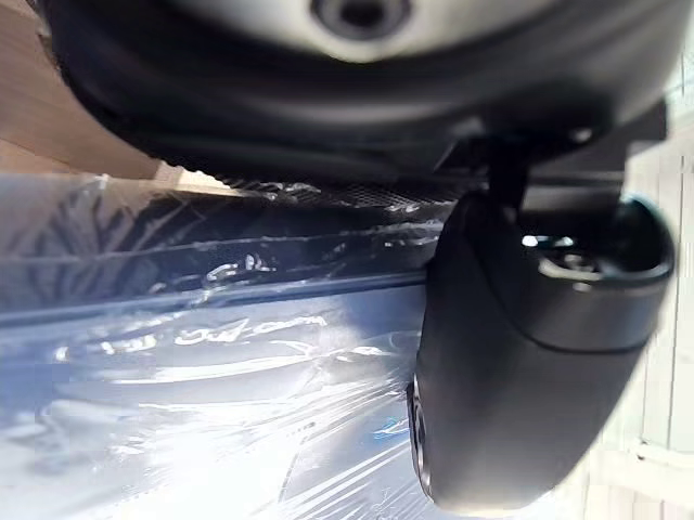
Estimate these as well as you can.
range the spot at column 483, row 217 to the spot at column 478, row 449 (cm) = 4
distance camera to the spot at column 348, row 75 (cm) = 4
the spot at column 556, row 234 distance to camera (cm) = 4
the spot at column 33, row 249 → the spot at column 395, row 168 length (cm) = 5
closest to lens, the spot at column 493, row 124 or the spot at column 478, row 449 = spot at column 493, row 124
the spot at column 395, row 168 camera distance (cm) = 5
